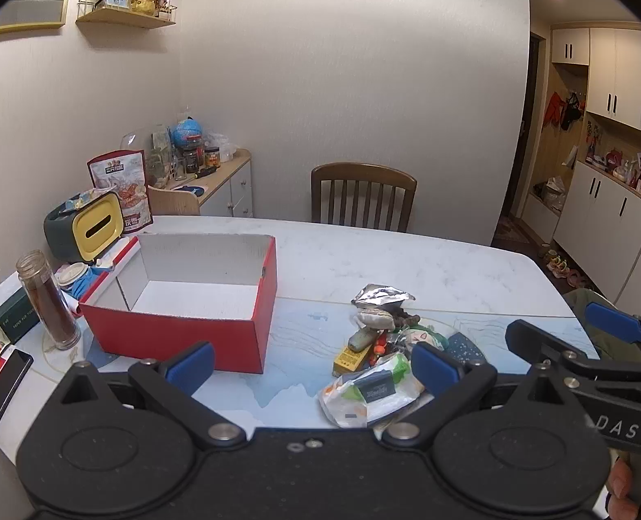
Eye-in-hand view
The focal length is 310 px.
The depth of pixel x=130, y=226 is 0.729 meters.
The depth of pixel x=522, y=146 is 2.559 meters.
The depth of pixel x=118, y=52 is 0.683 meters.
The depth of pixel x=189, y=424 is 0.059 meters.
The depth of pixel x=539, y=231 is 2.442 meters.
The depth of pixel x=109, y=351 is 0.394 meters.
